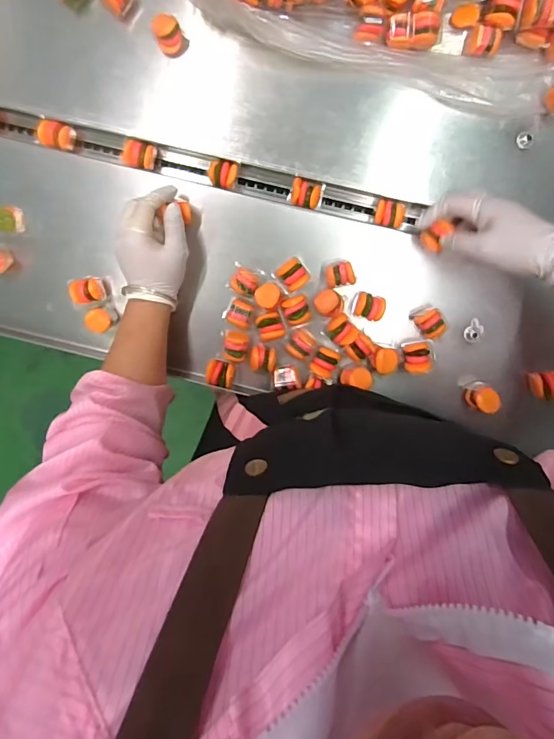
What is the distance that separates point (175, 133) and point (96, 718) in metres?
0.510

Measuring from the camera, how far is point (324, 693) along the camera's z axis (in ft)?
0.671

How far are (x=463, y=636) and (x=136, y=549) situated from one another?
0.171m

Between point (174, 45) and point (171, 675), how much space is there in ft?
1.820

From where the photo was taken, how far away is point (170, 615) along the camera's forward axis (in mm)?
235

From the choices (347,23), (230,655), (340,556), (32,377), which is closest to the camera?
(230,655)

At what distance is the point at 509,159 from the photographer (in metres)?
0.466

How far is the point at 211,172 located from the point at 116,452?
0.319 metres

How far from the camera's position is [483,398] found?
19.75 inches

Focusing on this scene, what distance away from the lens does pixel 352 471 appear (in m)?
0.294

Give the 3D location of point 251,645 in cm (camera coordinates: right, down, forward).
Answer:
(-1.3, 13.4, 24.1)

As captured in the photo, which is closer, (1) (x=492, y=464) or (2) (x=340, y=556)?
(2) (x=340, y=556)

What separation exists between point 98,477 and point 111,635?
18.0 cm

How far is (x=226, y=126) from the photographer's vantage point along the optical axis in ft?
1.564

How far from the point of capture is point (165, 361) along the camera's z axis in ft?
1.642

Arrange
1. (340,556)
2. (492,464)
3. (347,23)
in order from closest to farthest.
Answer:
(340,556) < (492,464) < (347,23)

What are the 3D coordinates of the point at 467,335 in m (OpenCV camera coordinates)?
(0.228, -0.048, 0.513)

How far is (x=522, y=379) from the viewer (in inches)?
20.78

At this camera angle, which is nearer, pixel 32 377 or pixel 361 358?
pixel 361 358

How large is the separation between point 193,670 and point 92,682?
4.3cm

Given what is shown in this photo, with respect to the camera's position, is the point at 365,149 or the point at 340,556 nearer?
the point at 340,556

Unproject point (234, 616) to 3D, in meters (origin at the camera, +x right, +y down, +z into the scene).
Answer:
(-0.022, 0.119, 0.239)

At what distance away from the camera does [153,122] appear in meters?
0.474
